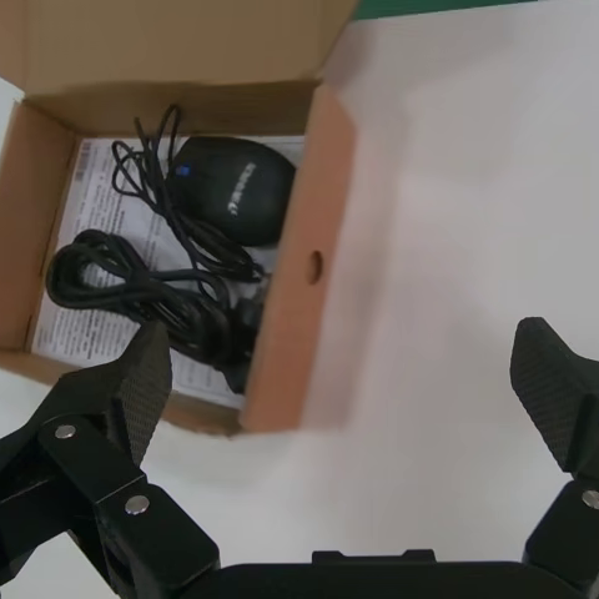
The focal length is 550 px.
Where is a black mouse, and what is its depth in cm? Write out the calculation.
Pixel: (228, 174)
Endpoints: (218, 229), (240, 139)
Size in pixels = √((240 - 218)² + (229 - 139)²) = 93 px
Real size ≈ 5.5 cm
Distance from the camera = focal length · real size / size in pixels = 550 · 5.5 / 93 = 32.5 cm
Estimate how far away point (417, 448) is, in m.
0.284
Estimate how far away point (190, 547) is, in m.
0.073
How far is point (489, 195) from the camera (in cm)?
28.3
